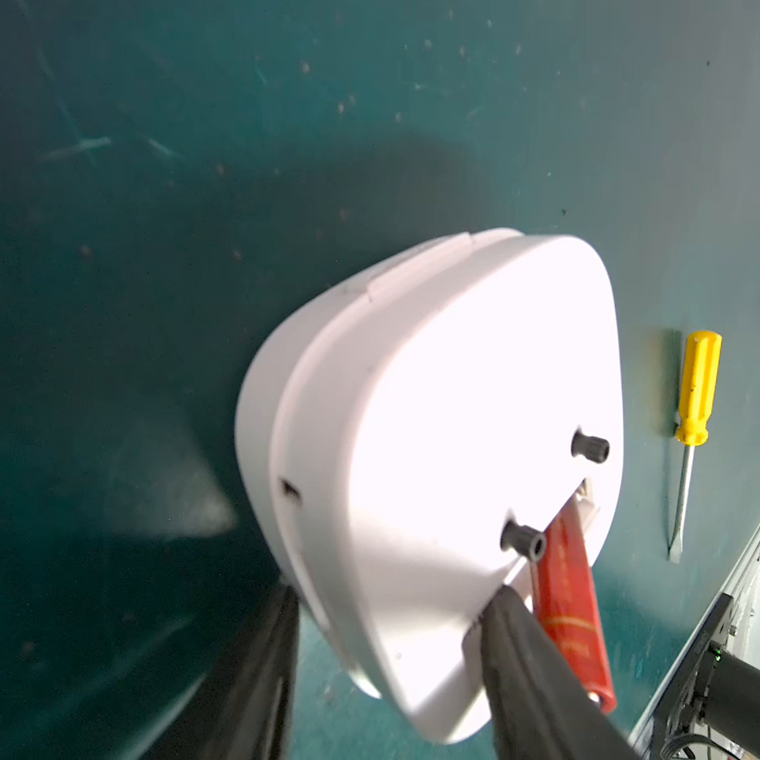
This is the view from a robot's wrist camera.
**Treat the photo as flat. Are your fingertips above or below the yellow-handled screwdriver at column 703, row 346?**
Below

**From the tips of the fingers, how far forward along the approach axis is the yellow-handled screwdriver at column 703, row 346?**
16.2 cm

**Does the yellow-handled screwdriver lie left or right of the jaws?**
Right

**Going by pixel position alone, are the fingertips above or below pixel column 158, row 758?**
Above

